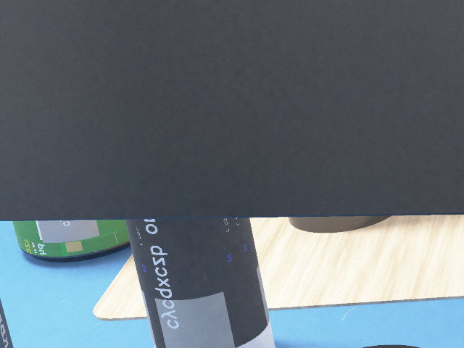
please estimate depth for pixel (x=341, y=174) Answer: Somewhere near 44.1 cm.
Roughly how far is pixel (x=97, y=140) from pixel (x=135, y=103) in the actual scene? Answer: My estimate is 2.0 cm.
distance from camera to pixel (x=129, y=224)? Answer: 56.0 cm or so.
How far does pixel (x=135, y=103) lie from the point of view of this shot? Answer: Looks like 46.1 cm.
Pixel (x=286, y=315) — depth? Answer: I'd estimate 61.9 cm.
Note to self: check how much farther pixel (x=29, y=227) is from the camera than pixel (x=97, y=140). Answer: It's 24.4 cm deeper.
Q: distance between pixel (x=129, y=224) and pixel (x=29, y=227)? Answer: Looks like 16.6 cm.
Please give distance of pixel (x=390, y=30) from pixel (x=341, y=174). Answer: ~4.9 cm
